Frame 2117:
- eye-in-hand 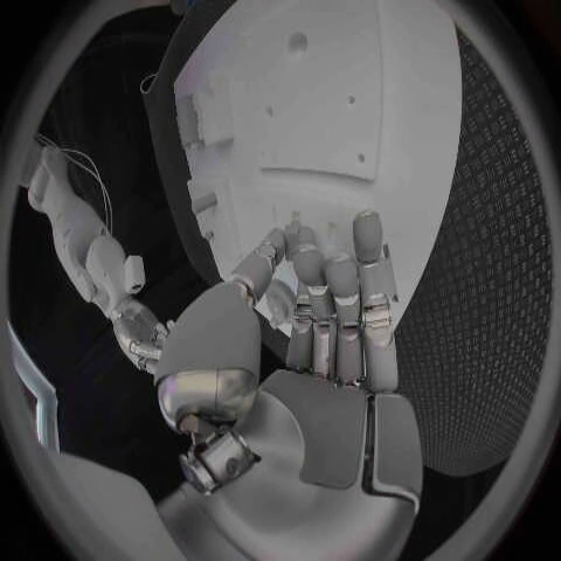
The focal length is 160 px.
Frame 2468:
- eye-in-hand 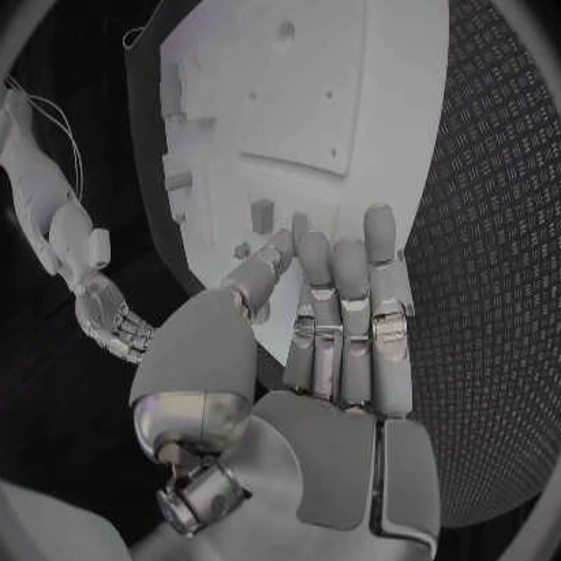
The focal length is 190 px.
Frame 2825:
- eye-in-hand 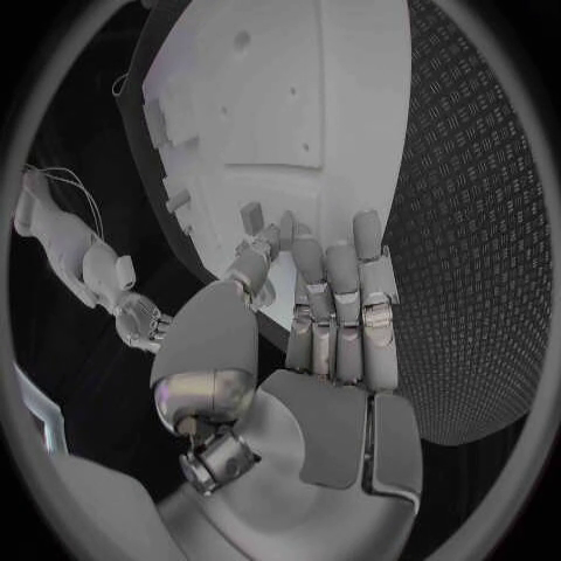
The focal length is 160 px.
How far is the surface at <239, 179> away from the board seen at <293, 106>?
84 mm
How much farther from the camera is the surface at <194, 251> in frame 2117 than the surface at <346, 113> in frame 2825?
409 mm
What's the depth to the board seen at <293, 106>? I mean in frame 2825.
79 mm
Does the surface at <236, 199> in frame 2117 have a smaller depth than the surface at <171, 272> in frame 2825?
yes
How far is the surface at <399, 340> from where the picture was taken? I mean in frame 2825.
147 mm
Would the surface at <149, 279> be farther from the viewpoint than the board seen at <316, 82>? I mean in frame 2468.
yes
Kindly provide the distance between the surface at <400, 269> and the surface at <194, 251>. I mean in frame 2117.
548 mm
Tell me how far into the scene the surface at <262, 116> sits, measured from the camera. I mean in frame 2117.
110 mm
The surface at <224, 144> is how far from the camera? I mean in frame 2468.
176 mm
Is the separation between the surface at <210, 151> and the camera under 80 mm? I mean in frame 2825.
no
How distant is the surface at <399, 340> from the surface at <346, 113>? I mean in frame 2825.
183 mm
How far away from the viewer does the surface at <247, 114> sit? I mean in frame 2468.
137 mm
